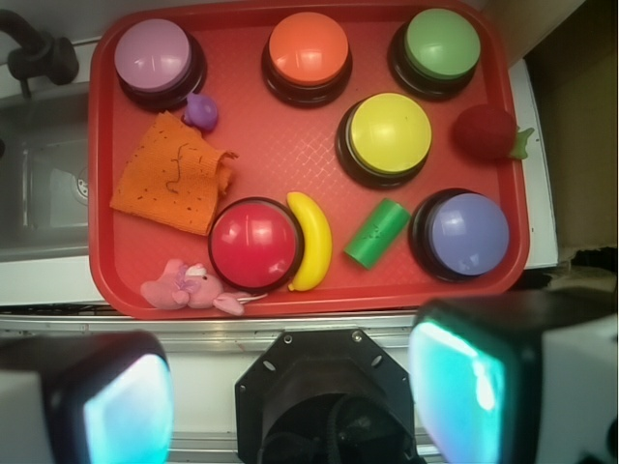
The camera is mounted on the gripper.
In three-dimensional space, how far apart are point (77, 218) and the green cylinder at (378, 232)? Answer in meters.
Going straight from point (77, 218) to the green cylinder at (378, 232) covers 0.28 m.
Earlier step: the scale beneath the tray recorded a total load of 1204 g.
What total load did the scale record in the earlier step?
The scale recorded a total load of 1204 g.
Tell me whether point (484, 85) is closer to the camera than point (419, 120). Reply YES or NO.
NO
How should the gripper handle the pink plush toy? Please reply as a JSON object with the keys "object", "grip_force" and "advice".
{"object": "pink plush toy", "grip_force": "gentle", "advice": "Grasp the toy around its body and lift it slowly, avoiding pulling on any thin parts."}
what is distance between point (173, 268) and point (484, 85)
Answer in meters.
The straight-line distance between point (173, 268) and point (484, 85) is 0.35 m.
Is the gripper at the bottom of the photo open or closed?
The gripper is open, with a wide gap between its two fingers.
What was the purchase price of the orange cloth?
The purchase price of the orange cloth cannot be determined from the photo.
